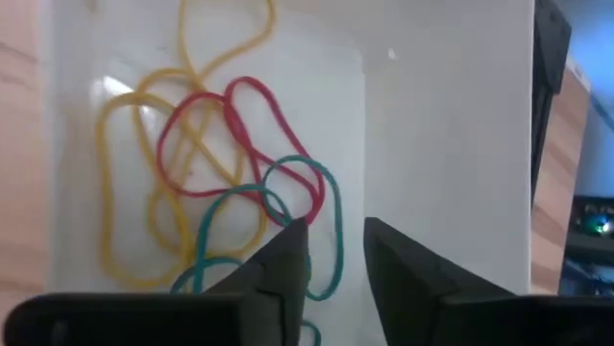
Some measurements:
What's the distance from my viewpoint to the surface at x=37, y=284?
104 millimeters
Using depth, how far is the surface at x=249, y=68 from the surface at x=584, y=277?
2480 millimeters
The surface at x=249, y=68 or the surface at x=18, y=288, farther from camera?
The surface at x=249, y=68
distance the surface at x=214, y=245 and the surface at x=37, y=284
59 millimeters
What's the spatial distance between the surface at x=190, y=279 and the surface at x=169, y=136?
57 millimeters
